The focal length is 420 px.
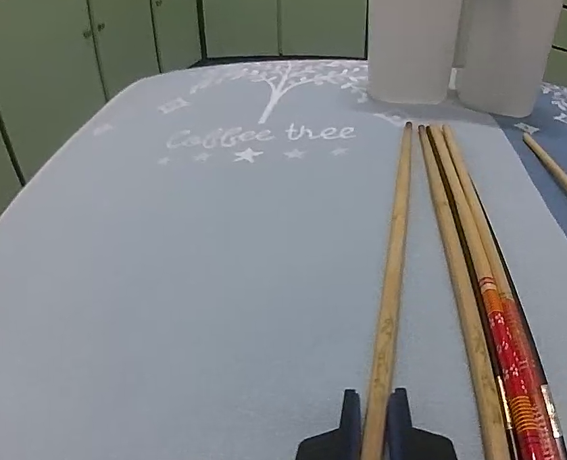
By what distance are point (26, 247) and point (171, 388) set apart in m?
0.149

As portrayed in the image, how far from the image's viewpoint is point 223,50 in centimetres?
225.6

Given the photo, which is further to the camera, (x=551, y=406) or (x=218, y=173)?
(x=218, y=173)

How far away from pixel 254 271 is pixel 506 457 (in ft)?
0.403

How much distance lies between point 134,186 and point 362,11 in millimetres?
2004

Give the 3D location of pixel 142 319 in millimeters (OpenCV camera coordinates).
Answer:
(-60, 35, 163)

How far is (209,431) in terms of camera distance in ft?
0.401

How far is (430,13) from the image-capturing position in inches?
10.33

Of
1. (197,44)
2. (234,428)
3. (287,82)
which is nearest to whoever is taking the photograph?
(234,428)

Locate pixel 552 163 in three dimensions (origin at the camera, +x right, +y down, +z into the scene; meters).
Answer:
(0.170, -0.050, 0.227)

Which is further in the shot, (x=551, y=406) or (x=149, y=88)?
(x=149, y=88)

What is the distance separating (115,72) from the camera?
160.6 cm

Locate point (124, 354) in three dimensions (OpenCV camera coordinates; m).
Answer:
(-0.064, 0.046, 0.150)

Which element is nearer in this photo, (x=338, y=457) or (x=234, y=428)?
(x=338, y=457)

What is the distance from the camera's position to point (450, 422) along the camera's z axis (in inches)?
4.48

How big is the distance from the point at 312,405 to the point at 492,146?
0.712ft

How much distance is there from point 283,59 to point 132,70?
836 millimetres

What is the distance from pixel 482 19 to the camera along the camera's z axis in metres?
0.257

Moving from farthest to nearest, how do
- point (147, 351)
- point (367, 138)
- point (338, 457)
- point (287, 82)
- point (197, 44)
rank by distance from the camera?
point (197, 44)
point (287, 82)
point (367, 138)
point (147, 351)
point (338, 457)

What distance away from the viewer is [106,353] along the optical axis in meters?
0.151

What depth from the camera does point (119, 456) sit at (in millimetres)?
117

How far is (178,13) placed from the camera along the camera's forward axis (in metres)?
1.942

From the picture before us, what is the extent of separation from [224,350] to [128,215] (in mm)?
114
